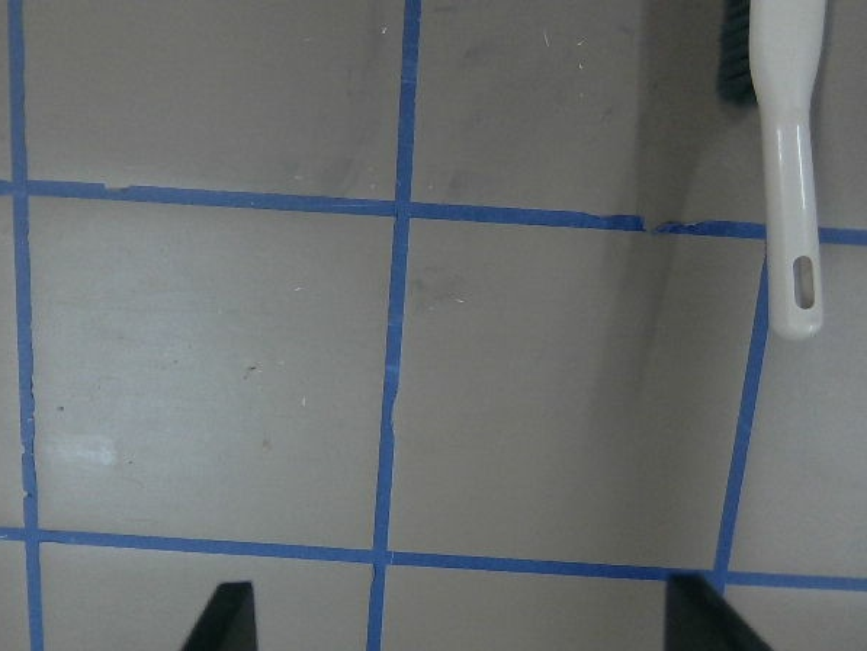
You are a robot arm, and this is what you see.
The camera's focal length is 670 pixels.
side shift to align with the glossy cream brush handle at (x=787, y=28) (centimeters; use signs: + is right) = 18.7
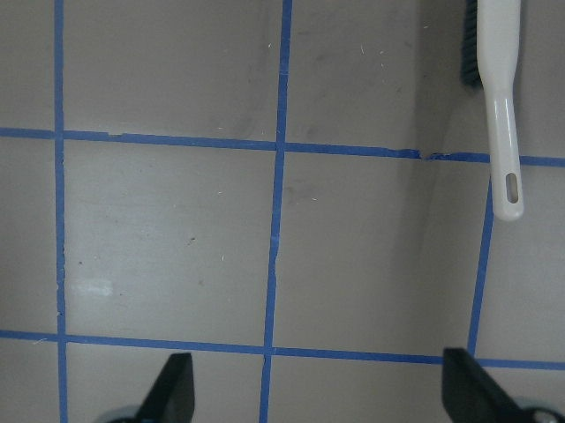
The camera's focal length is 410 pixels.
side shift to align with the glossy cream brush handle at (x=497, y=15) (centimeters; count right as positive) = 18.2
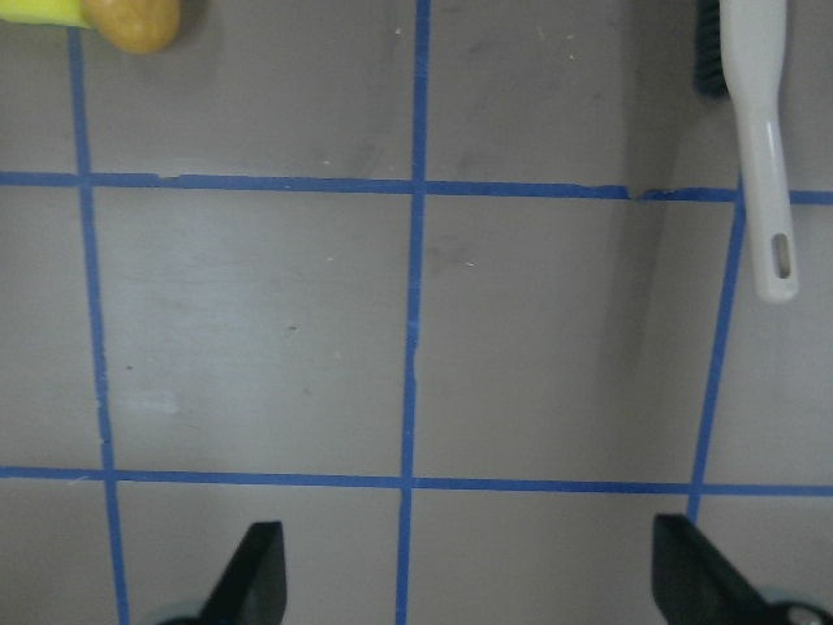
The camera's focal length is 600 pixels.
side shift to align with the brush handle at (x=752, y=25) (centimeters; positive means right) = 18.7
